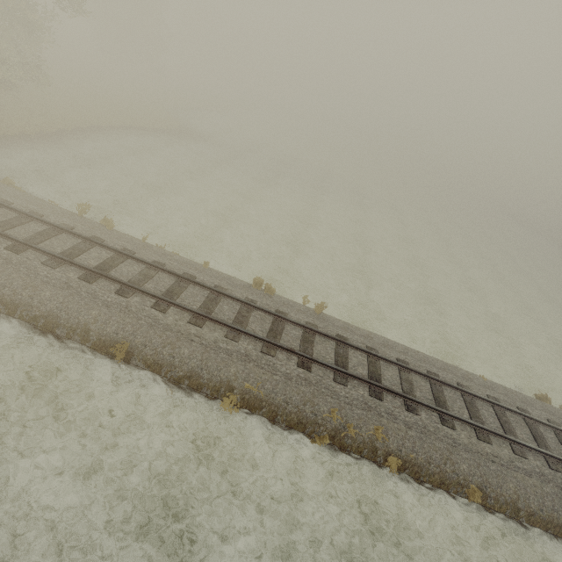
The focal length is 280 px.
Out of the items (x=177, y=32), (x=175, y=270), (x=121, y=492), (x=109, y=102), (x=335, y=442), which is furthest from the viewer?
(x=177, y=32)

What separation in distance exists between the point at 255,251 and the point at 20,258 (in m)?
11.1

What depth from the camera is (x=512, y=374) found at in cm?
1638

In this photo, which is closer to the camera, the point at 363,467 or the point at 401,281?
the point at 363,467

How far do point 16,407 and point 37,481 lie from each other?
7.09 feet

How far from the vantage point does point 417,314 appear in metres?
18.2

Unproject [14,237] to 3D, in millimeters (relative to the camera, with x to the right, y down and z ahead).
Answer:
(-9766, -1593, 10297)

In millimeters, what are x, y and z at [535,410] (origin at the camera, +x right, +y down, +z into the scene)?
(11323, 5769, 12516)

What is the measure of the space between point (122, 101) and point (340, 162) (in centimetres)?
3401

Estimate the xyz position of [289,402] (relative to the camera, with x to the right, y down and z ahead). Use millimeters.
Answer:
(272, 3966, 9164)

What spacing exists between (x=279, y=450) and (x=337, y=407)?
2308 mm

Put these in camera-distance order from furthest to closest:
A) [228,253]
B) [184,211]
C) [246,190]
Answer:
[246,190] > [184,211] > [228,253]

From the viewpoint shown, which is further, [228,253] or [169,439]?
[228,253]

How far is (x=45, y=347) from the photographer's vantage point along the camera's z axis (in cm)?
887

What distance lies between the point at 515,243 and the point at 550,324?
27317 millimetres

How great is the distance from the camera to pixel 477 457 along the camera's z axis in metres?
9.73

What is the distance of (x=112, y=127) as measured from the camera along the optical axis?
83.9 feet

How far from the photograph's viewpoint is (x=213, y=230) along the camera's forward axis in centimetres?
1820

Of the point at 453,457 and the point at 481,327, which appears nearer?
the point at 453,457

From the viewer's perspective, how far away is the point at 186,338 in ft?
31.9
